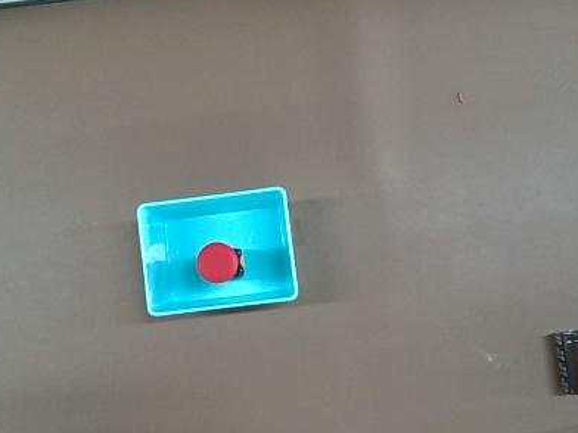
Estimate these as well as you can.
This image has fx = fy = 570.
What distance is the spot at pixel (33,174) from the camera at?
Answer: Approx. 618mm.
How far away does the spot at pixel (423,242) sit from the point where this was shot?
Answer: Approx. 605mm.
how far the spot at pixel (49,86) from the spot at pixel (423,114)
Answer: Approx. 409mm.
